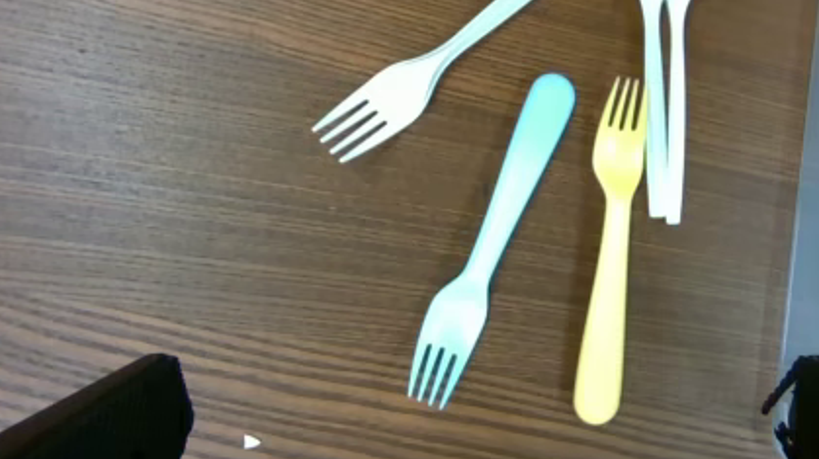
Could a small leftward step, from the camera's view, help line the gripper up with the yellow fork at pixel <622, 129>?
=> No
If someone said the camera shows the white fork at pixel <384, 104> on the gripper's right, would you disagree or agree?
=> Disagree
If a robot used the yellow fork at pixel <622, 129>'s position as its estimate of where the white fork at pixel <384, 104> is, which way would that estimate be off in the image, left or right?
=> Right
